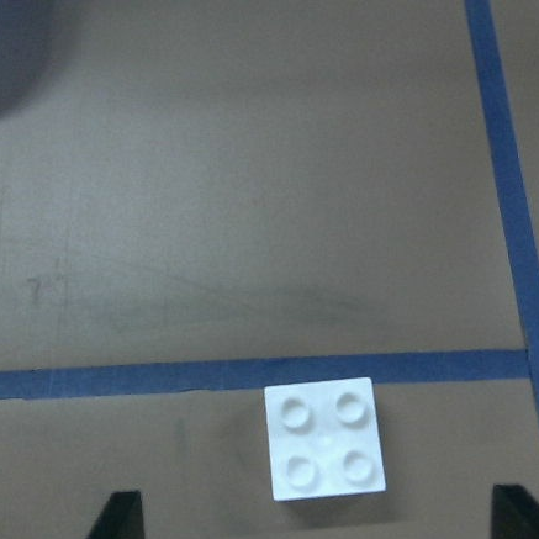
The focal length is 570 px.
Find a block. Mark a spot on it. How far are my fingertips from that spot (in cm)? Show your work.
Where the fingertips would meet: pixel (315, 506), depth ≈ 16.0 cm
Block: pixel (325, 437), depth ≈ 16.5 cm
Ahead = object depth - fingertip depth = 16.5 - 16.0 = 0.5 cm
Right of the fingertips ≈ 0.3 cm
Down from the fingertips ≈ -1.8 cm
Distance = √(ahead² + right² + down²) = √(0.5² + 0.3² + (-1.8)²) = 1.9 cm
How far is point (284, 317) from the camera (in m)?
0.195
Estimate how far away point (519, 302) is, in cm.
19.5
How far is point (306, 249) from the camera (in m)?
0.202
